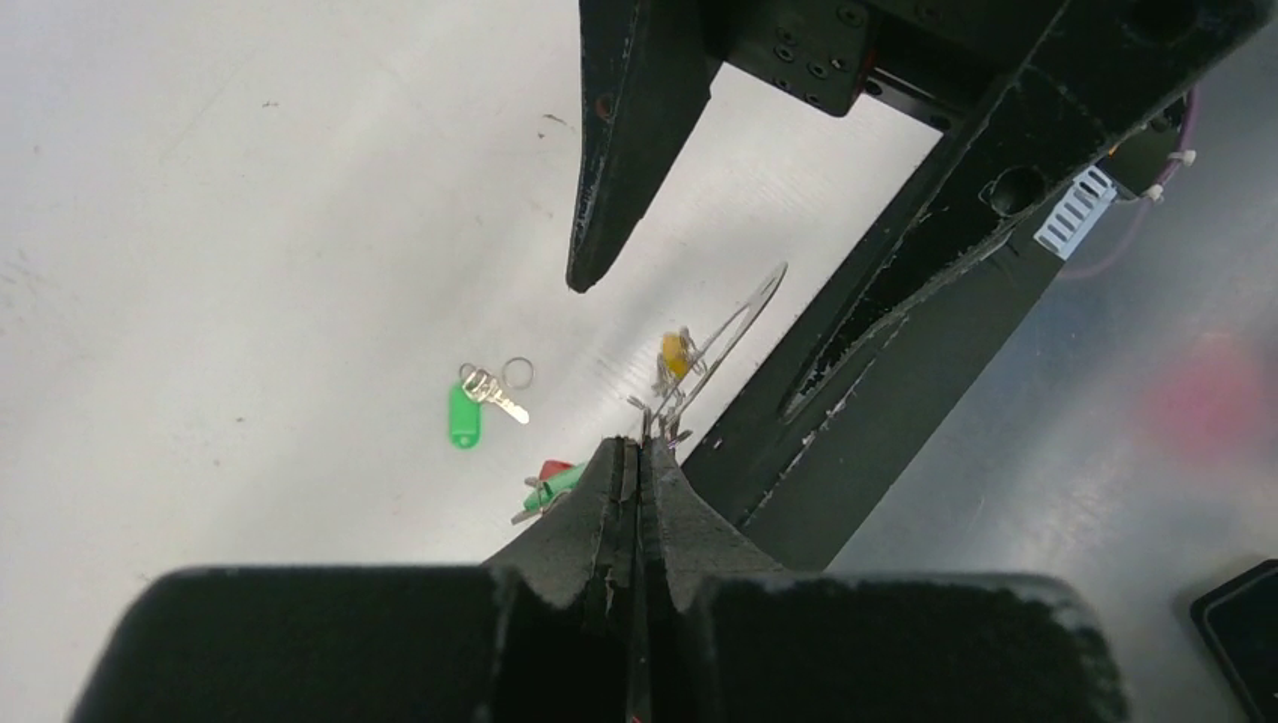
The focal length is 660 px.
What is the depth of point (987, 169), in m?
0.11
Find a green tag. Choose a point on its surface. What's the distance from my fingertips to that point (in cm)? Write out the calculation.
Where the fingertips would meet: at (640, 446), depth: about 14.9 cm
Green tag: at (463, 407), depth: about 47.0 cm
Ahead = object depth - fingertip depth = 47.0 - 14.9 = 32.1 cm
Right of the fingertips: about -13.0 cm
Down from the fingertips: about 1.1 cm
Straight-line distance = sqrt(ahead^2 + right^2 + down^2) = sqrt(32.1^2 + (-13.0)^2 + 1.1^2) = 34.6 cm
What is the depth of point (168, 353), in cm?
47.7
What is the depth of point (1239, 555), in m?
0.47
